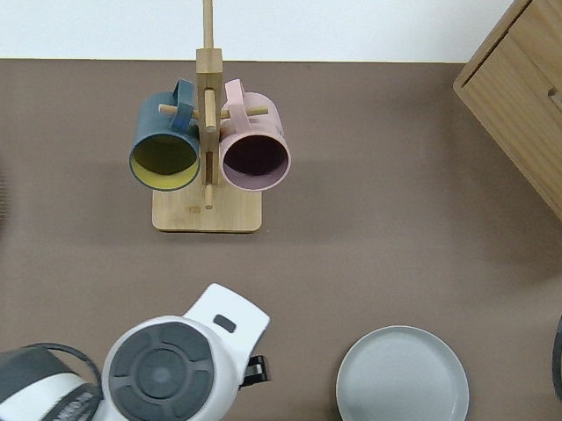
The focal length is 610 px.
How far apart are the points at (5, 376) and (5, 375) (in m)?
0.001
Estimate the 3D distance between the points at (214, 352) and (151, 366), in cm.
4.3
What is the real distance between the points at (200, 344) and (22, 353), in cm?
13.9
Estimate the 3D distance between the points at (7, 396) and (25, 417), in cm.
2.0
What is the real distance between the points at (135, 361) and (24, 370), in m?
0.099
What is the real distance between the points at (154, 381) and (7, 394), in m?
0.113
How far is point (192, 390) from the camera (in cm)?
38.1
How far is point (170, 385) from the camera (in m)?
0.381
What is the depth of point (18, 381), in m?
0.425
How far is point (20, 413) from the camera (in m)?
0.414
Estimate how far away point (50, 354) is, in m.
0.463
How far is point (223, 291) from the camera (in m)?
0.548
